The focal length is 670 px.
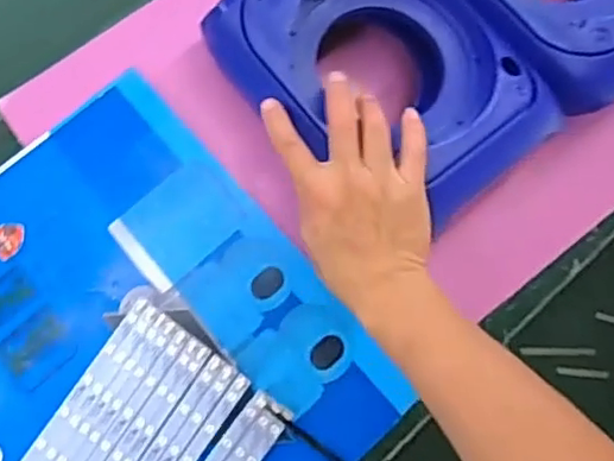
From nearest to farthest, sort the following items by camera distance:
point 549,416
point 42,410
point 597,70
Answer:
point 549,416, point 42,410, point 597,70

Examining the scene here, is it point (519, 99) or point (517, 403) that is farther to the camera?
point (519, 99)

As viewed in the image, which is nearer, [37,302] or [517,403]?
[517,403]

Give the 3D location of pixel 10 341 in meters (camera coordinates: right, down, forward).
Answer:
(-0.229, 0.087, 0.499)

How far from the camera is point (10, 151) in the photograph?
20.10 inches

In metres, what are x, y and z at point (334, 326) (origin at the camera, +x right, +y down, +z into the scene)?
(0.015, 0.069, 0.547)

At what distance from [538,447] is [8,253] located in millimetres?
372

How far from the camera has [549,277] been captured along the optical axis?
0.590 metres

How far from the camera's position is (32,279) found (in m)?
0.508

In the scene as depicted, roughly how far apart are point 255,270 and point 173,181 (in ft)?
0.314

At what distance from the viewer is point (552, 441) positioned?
1.308ft

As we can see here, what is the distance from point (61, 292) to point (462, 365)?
0.947ft

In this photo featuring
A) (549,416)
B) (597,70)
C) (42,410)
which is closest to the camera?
(549,416)

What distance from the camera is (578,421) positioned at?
0.399m

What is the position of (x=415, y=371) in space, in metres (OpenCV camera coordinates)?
(0.056, 0.078, 0.432)

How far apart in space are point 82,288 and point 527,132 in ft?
1.136

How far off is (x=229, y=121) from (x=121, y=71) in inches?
4.04

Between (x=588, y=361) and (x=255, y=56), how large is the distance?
3.573 feet

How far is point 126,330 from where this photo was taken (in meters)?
0.503

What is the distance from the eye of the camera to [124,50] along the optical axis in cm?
54.3

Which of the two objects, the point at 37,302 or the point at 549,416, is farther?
the point at 37,302

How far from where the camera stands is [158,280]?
529 mm

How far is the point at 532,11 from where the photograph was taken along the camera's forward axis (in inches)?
21.03
